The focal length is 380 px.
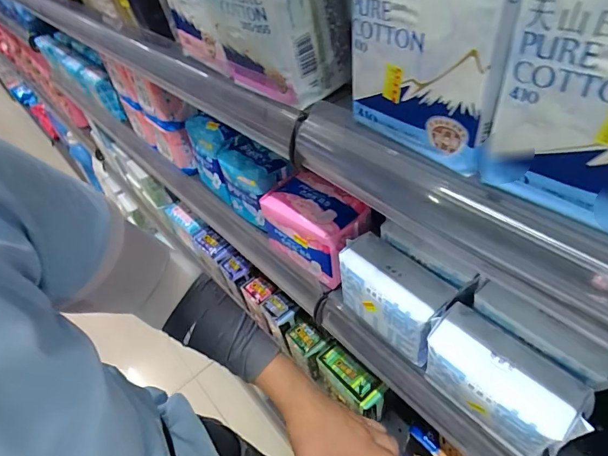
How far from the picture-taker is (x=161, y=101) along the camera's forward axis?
0.59 meters

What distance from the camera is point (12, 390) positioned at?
0.16 metres

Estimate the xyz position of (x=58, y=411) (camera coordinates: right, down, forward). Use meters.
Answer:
(-0.112, 0.084, 0.177)

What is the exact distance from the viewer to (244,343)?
1.203 ft

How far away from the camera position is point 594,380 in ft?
0.92

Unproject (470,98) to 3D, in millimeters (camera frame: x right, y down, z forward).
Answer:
(87, -67, 193)

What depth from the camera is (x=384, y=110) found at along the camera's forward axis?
9.56 inches

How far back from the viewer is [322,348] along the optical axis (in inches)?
26.02

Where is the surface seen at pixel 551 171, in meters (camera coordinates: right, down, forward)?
(0.121, -0.028, 0.180)

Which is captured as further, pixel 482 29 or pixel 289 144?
pixel 289 144

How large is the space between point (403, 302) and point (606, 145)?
8.47 inches

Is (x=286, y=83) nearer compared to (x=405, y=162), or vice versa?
(x=405, y=162)

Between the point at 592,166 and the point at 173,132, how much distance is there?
58.2 centimetres

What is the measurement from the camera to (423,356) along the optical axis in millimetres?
381

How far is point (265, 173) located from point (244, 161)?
0.04 meters

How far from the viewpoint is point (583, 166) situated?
0.17 meters

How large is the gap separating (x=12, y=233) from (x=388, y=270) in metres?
0.29

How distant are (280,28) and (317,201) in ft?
0.70

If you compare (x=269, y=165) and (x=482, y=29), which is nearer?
(x=482, y=29)

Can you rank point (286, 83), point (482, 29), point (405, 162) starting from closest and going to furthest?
point (482, 29)
point (405, 162)
point (286, 83)

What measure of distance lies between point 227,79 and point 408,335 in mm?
299

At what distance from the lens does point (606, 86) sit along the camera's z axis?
14.1cm

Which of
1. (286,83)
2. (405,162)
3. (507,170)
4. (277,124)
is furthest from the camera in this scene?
(277,124)
